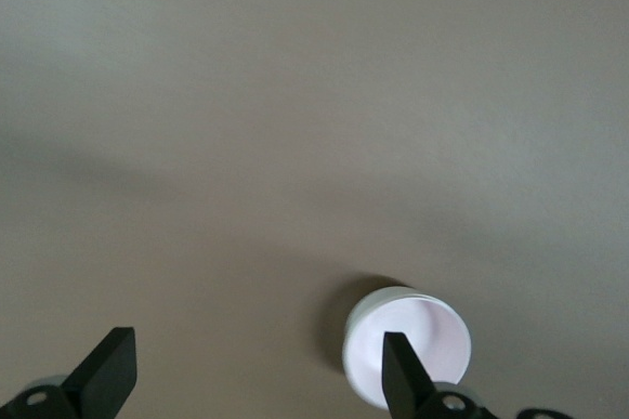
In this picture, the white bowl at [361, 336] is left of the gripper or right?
right
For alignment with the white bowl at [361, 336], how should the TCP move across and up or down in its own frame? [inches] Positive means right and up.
3.2, -3.6
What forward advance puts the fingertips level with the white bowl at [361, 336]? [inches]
8.9
